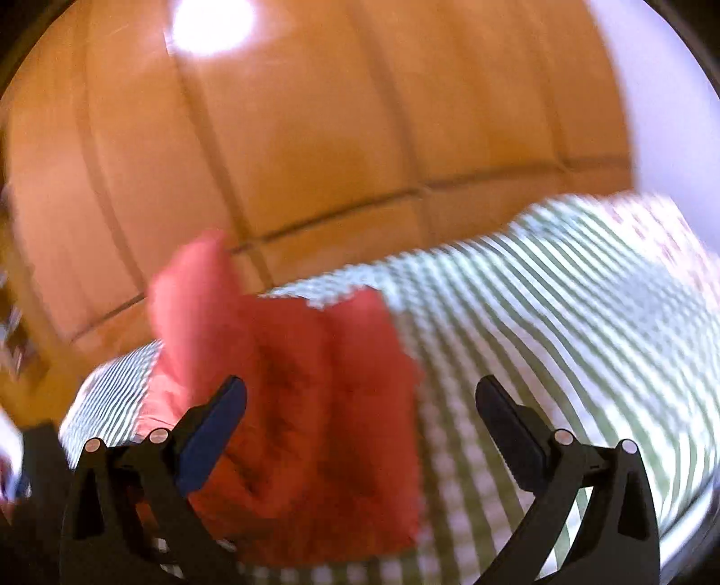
Prompt: Find the real distance, not the image one, between the point at (361, 226) and the checked cloth at (563, 315). Measure in millimeters.
Response: 408

Prompt: Which one is closer up, the point at (397, 118) or the point at (518, 367)?
Response: point at (518, 367)

